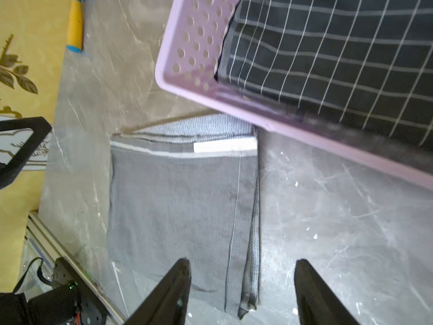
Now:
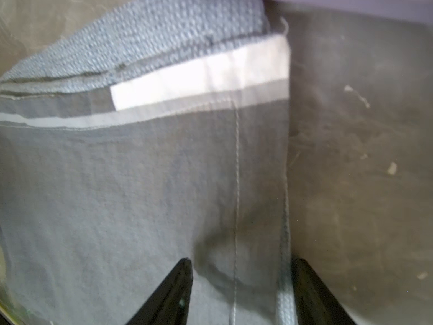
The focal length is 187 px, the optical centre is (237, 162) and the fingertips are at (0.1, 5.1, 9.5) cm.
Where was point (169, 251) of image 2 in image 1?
[205, 216]
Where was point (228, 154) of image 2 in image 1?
[235, 172]
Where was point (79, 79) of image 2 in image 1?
[180, 138]
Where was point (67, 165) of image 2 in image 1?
[161, 173]
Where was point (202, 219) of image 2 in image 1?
[223, 199]
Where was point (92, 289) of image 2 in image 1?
[159, 240]
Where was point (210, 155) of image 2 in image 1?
[229, 172]
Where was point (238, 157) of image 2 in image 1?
[239, 174]
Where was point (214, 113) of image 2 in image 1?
[232, 157]
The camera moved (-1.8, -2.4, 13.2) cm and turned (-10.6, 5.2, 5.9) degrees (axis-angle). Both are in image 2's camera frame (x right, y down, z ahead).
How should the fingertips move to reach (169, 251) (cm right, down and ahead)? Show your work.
Match in image 1: (205, 216)
Lens distortion: small
Corrected for the turn = (205, 216) rotated by (10.6, -5.2, -5.9) degrees = (193, 184)
Parallax in y = 184 − 251 = -67 px
Pixels from centre = 184 − 162 = 22 px
Depth = (focal length × move down − pixels from centre × move ahead) / parallax = (187 × (-2.4) − 22 × 13.2) / (-67) = (-448.8 − 290.4) / (-67) = -739.2 / (-67) = 11.0 cm
Right of the camera ≈ -4.0 cm
Down from the camera ≈ 4.9 cm
From the fingertips = (right, down, depth) − fingertips = (-4.0, 4.9, 11.0) − (0.1, 5.1, 9.5) = (-4.1, -0.2, 1.5) cm
Would closing now pinch that exact spot? maybe
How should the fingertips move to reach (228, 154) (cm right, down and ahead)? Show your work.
Match in image 1: (235, 172)
Lens distortion: small
Corrected for the turn = (235, 172) rotated by (10.6, -5.2, -5.9) degrees = (217, 138)
Parallax in y = 138 − 154 = -16 px
Pixels from centre = 138 − 162 = -24 px
Depth = (focal length × move down − pixels from centre × move ahead) / parallax = (187 × (-2.4) − (-24) × 13.2) / (-16) = (-448.8 − (-316.8)) / (-16) = -132 / (-16) = 8.2 cm
Right of the camera = (x − centre x) × depth / focal length = (228 − 237) × 8.2 / 187 = -0.4 cm
Down from the camera = (y − centre y) × depth / focal length = (154 − 162) × 8.2 / 187 = -0.4 cm
From the fingertips = (right, down, depth) − fingertips = (-0.4, -0.4, 8.2) − (0.1, 5.1, 9.5) = (-0.5, -5.5, -1.3) cm
Would closing now pinch that exact spot? no
